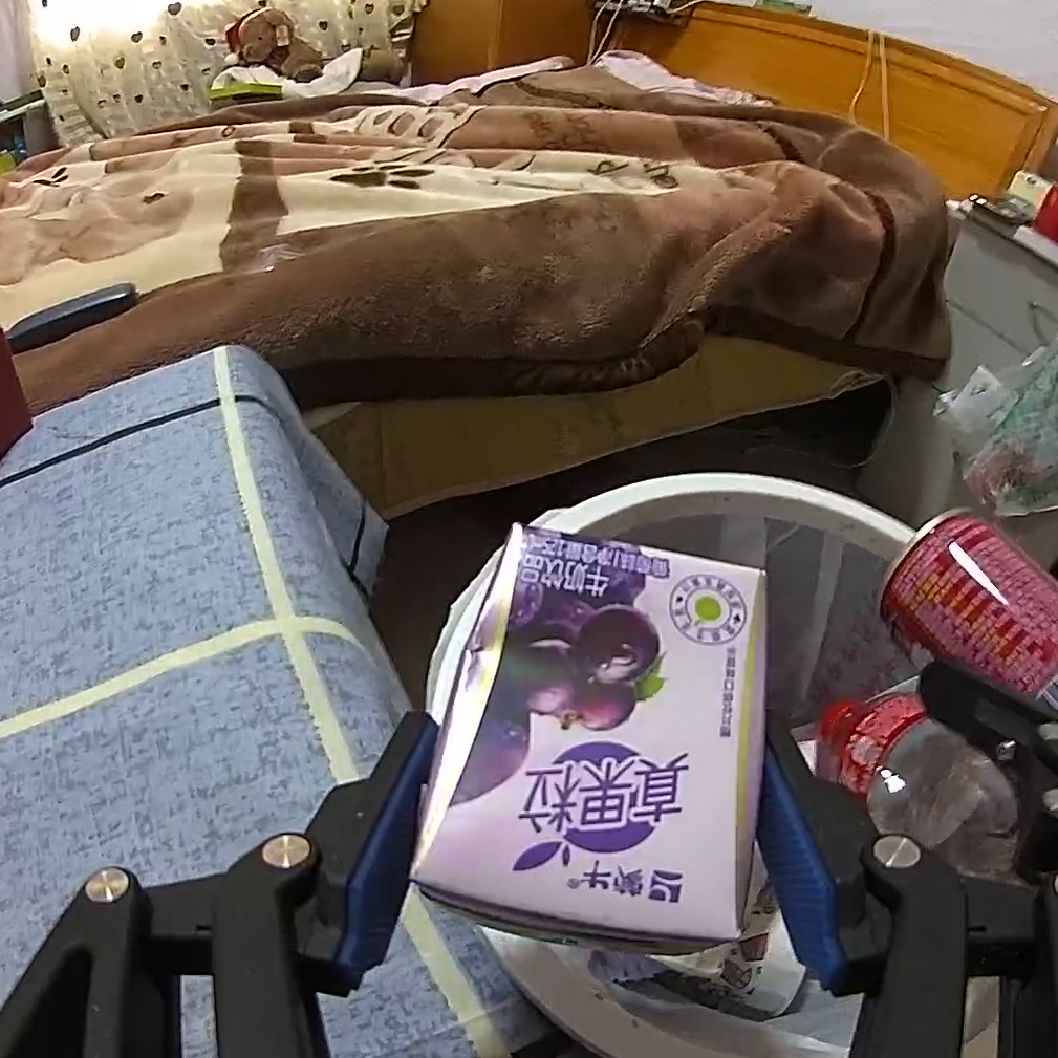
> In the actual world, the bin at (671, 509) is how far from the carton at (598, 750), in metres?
approximately 0.182 m
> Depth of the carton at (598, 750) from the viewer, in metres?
approximately 0.096 m
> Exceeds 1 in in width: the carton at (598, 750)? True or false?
true
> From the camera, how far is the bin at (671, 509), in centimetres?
approximately 26.8 cm
